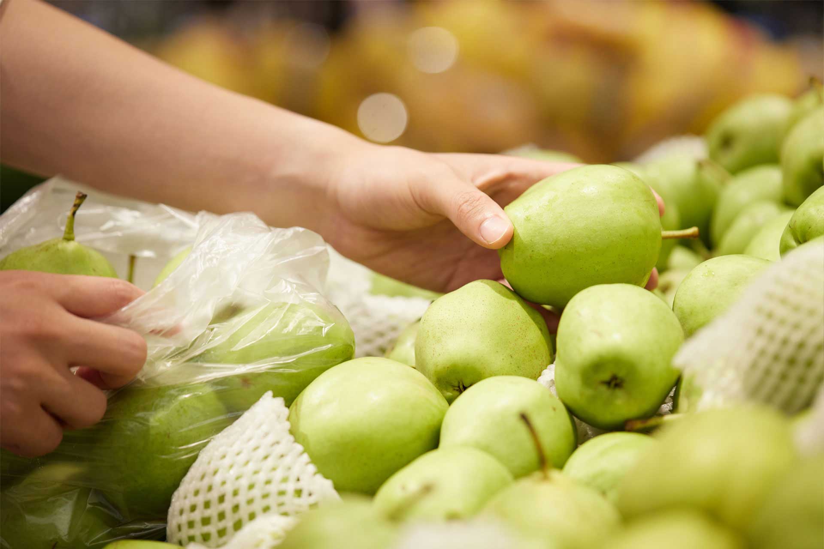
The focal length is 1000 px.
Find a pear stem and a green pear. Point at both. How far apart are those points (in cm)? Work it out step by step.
Pear stem: pixel (536, 445), depth ≈ 45.0 cm
Green pear: pixel (711, 465), depth ≈ 39.7 cm
Offset across the image ≈ 6.3 cm
Depth offset = 45.0 - 39.7 = 5.3 cm
Straight-line distance = sqrt(offset across the image^2 + depth offset^2) = sqrt(6.3^2 + 5.3^2) = 8.2 cm
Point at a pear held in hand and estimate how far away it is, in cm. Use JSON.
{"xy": [581, 234], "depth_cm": 54.4}
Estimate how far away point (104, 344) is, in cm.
51.8
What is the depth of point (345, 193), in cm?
71.8
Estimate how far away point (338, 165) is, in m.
0.73
